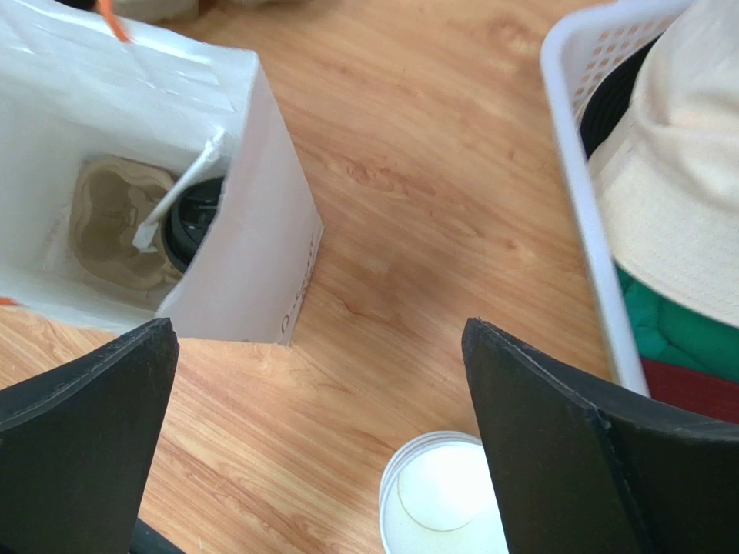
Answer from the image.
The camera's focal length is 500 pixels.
Quick one: the bag seen at <262, 231> nearer the lens than the surface at <612, 442>?
No
Quick one: the surface at <546, 462> nearer the lens than the coffee seen at <195, 217>?
Yes
Quick one: the surface at <225, 126> nearer the lens than the surface at <106, 210>?
Yes
